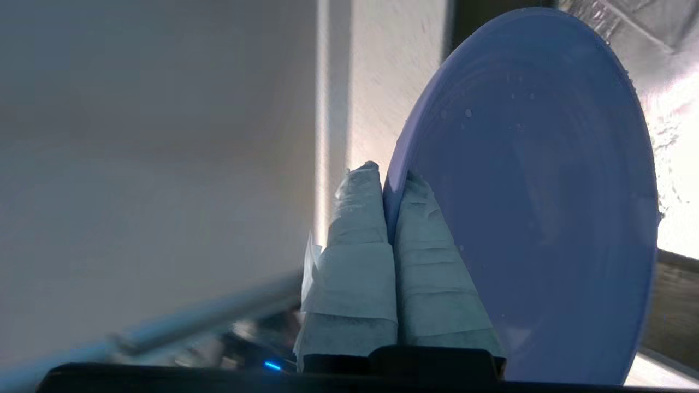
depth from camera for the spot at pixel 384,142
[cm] It's about 47.6 centimeters away.
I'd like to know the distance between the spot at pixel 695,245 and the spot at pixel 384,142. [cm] Roughly 37.9 centimeters in a straight line.
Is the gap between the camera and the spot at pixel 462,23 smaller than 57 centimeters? yes
